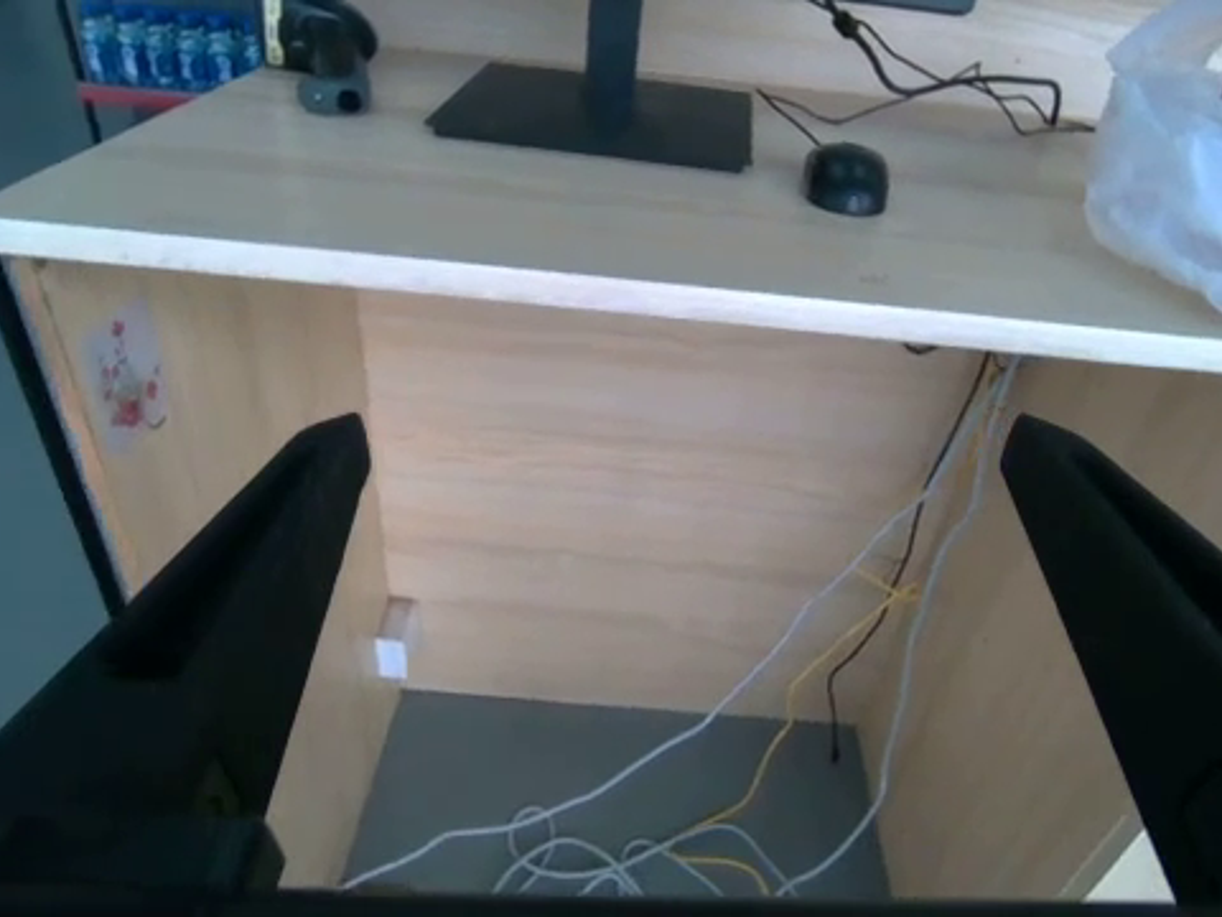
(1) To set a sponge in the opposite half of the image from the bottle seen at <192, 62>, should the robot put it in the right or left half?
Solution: right
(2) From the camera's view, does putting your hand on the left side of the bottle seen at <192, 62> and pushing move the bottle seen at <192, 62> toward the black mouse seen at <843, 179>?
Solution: yes
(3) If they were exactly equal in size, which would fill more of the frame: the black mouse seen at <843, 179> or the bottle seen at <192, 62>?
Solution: the black mouse
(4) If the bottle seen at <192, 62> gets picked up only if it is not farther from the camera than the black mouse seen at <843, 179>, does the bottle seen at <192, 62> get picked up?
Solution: no
